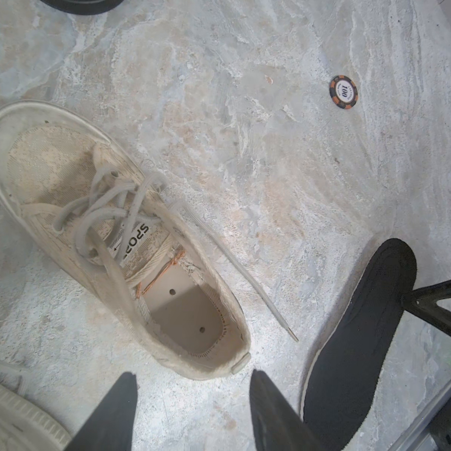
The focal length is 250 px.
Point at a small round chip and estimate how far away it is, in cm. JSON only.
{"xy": [342, 88], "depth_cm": 30.7}
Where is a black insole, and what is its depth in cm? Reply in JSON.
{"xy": [347, 365], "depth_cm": 26.3}
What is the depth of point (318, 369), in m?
0.255
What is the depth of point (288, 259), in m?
0.263
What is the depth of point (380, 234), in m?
0.300
